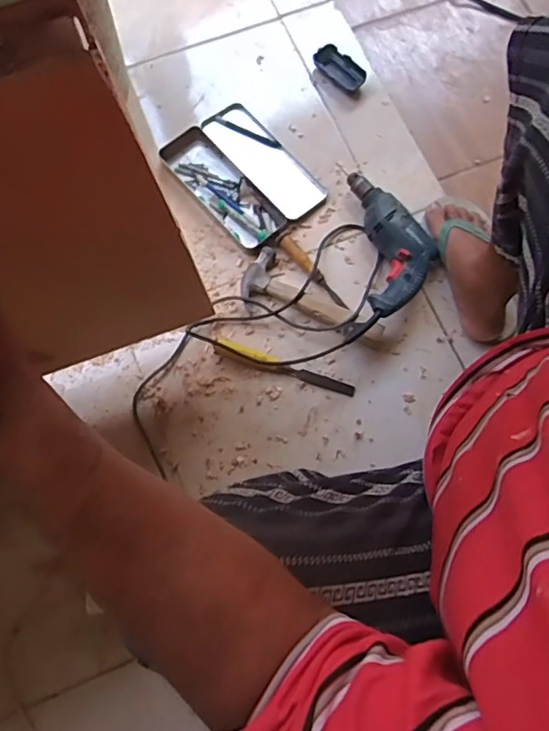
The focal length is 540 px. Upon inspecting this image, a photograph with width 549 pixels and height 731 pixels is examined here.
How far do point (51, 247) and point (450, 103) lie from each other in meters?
0.842

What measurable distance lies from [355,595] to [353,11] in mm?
1228

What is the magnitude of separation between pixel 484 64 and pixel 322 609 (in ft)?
3.865

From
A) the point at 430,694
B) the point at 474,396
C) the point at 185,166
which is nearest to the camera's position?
the point at 430,694

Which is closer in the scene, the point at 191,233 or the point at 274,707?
the point at 274,707

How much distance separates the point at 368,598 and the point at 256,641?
0.125 meters

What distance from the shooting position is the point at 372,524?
1.475 ft

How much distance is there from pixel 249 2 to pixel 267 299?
63.8 centimetres

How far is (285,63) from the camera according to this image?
41.72 inches

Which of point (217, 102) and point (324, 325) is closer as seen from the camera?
point (324, 325)

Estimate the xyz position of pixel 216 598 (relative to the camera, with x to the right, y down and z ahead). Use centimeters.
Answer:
(-3.3, 13.1, 30.4)

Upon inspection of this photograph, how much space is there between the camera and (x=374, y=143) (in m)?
1.013

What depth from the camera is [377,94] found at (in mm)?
1044

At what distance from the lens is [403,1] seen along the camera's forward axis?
1159 mm

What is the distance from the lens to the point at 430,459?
0.491m

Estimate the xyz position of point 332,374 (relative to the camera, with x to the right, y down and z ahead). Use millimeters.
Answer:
(97, 14, 895)

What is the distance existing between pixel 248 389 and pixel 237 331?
103 mm

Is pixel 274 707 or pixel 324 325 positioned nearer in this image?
pixel 274 707

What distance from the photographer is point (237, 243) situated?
952 millimetres

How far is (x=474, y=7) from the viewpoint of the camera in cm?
115.0

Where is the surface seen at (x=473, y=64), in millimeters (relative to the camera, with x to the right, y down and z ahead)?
(414, -628, 1122)

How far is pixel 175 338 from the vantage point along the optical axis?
2.964 ft

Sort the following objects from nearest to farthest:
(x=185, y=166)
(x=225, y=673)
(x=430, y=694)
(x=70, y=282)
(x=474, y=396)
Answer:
(x=430, y=694), (x=225, y=673), (x=474, y=396), (x=70, y=282), (x=185, y=166)
